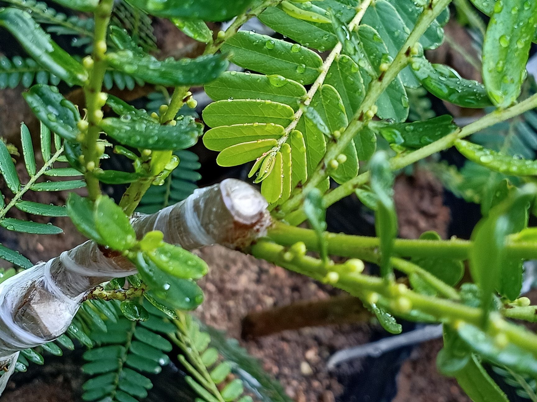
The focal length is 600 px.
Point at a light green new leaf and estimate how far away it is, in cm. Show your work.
Position in the image: (383, 208)
Endpoints: (380, 152), (388, 274)
Span in pixels = √((388 - 380)² + (274 - 152)²) = 122 px
Actual span ≈ 2.6 cm
Depth = focal length · actual span / span in pixels = 600 · 2.6 / 122 = 12.8 cm
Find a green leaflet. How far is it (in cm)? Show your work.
Position in the image: (495, 243)
Endpoints: (484, 321), (515, 191)
Span in pixels = √((515 - 484)² + (321 - 191)²) = 134 px
Actual span ≈ 2.7 cm
Depth = focal length · actual span / span in pixels = 600 · 2.7 / 134 = 12.1 cm
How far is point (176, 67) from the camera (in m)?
0.141
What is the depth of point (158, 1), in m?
0.133
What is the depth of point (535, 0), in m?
0.184
